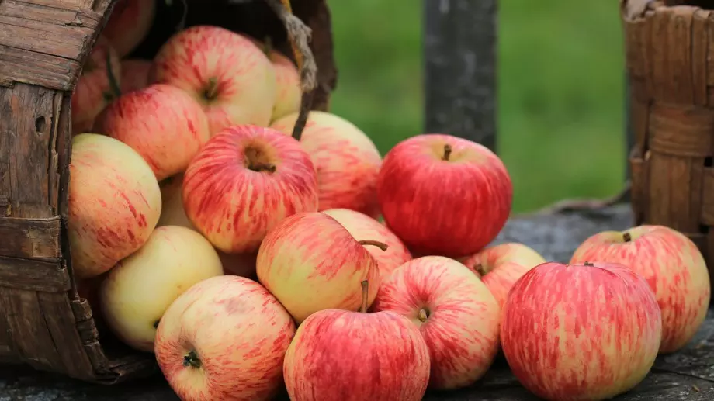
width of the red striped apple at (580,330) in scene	8 centimetres
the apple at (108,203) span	6 centimetres
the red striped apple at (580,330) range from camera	68 centimetres
